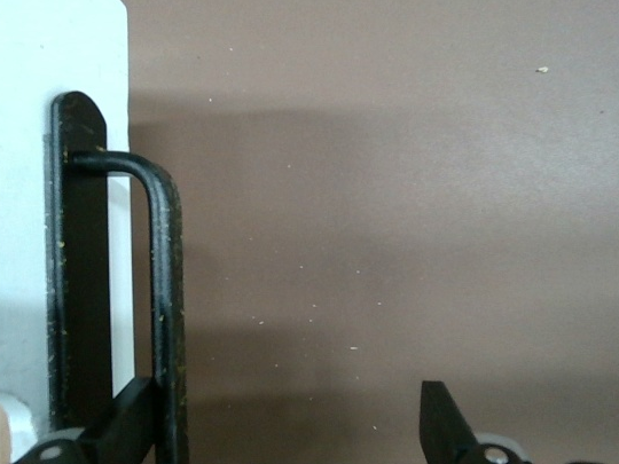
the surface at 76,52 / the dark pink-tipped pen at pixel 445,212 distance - not in view
